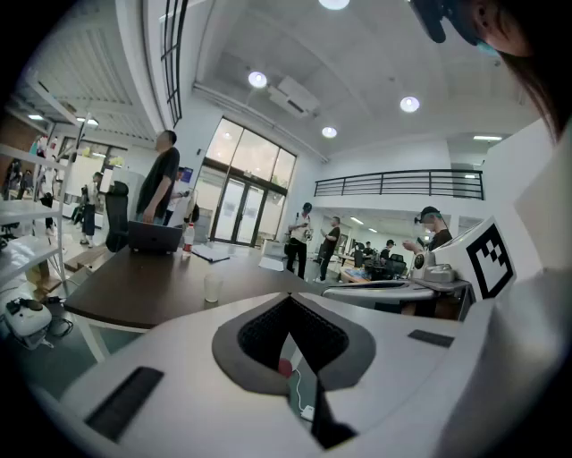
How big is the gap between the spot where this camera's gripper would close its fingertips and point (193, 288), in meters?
0.594

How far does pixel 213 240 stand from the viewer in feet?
13.174

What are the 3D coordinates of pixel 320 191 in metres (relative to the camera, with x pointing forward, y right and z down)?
(5.420, 1.364, -1.466)

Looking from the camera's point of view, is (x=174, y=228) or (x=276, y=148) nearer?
(x=174, y=228)

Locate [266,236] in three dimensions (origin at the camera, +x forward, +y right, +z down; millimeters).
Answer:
(4984, -772, 352)

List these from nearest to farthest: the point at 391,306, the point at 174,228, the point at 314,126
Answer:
1. the point at 391,306
2. the point at 174,228
3. the point at 314,126

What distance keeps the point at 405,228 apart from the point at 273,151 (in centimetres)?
548.7

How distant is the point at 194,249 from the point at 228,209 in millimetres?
3603

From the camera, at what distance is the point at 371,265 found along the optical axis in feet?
4.568

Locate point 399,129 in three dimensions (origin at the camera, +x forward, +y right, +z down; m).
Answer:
(2.888, 3.427, -3.015)

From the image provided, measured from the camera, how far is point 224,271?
75.5 centimetres

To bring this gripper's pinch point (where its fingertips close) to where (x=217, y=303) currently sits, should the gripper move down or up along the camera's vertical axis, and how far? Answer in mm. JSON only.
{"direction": "down", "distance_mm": 245}

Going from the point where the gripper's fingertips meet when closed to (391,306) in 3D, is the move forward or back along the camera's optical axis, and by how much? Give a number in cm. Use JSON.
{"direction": "back", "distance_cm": 3.1}

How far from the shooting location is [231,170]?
4.028m

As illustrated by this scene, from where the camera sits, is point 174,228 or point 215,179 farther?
point 215,179

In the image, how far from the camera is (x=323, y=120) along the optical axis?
12.874 feet

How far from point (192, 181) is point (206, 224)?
1.343 metres

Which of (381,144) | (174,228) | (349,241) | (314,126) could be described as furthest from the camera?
(349,241)

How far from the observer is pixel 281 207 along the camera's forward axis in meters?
5.170

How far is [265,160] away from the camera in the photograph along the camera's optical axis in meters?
4.648

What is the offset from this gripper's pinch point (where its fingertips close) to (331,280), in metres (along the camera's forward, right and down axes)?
(3.242, 1.147, 1.359)

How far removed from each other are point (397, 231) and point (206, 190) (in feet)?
21.309

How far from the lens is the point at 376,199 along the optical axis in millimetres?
3678

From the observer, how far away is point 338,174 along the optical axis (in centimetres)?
486.1

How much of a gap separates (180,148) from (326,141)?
5.044m

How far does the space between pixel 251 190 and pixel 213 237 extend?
79.96 inches

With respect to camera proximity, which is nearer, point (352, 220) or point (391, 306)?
point (391, 306)
